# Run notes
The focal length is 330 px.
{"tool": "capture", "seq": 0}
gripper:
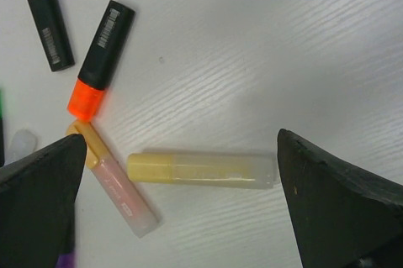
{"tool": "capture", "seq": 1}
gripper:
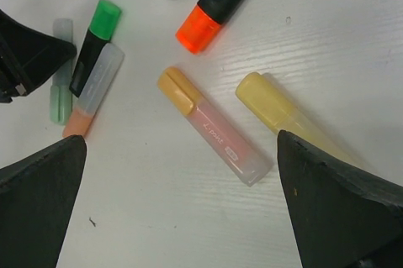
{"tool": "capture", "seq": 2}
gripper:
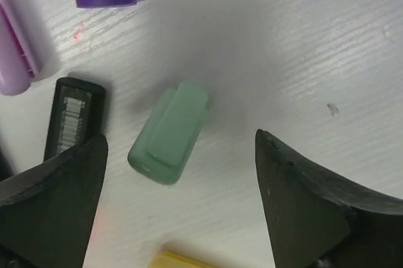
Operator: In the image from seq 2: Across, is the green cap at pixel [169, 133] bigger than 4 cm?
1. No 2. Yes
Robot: 1. No
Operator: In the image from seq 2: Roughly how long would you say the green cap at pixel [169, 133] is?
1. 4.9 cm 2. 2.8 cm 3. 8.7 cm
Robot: 1. 4.9 cm
